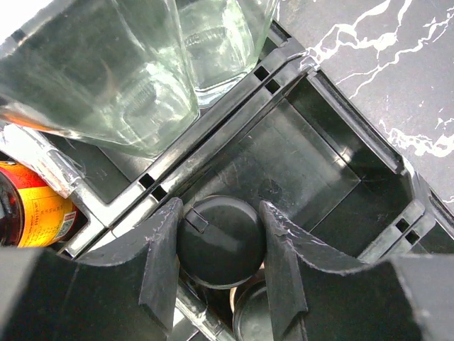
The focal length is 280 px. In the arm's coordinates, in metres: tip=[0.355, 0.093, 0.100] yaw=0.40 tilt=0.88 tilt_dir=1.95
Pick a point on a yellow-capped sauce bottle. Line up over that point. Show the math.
Yellow-capped sauce bottle: at (37, 217)
Where the gripper would land: (224, 209)
Error right in the image ≈ -0.100 m
Error up in the image ≈ -0.006 m
Image right, in the arm's axes = (cos(yaw), sin(yaw)) = (cos(0.40), sin(0.40)) = (0.921, 0.389)
Image up, in the arm's axes = (-sin(yaw), cos(yaw)) = (-0.389, 0.921)
Move = error right * image right + error up * image up = -0.100 * (0.921, 0.389) + (-0.006) * (-0.389, 0.921) = (-0.090, -0.044) m
New position = tip + move = (0.355, 0.093) + (-0.090, -0.044) = (0.265, 0.049) m
Length of the move = sqrt((-0.090)^2 + (-0.044)^2) = 0.100 m
Lined up before the move (within 0.02 m)? 0.100 >= 0.02, so no
